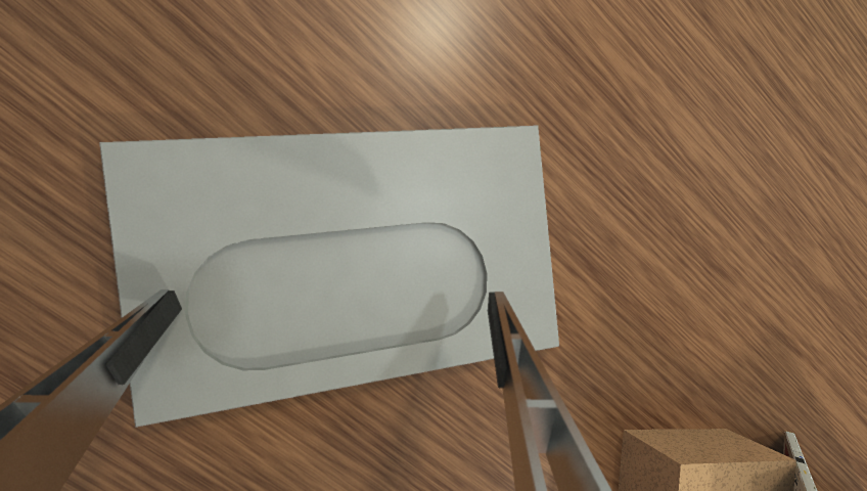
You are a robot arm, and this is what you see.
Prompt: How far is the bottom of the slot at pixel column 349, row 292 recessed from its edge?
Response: 3 mm

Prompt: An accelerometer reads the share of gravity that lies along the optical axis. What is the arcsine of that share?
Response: 75°

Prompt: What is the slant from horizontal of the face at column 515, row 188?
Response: 0°

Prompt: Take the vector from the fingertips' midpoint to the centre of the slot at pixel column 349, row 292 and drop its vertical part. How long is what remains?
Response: 7 mm

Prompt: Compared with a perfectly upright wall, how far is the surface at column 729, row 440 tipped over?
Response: 0°

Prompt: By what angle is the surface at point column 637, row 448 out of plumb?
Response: 0°

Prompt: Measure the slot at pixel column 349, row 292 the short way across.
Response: 47 mm

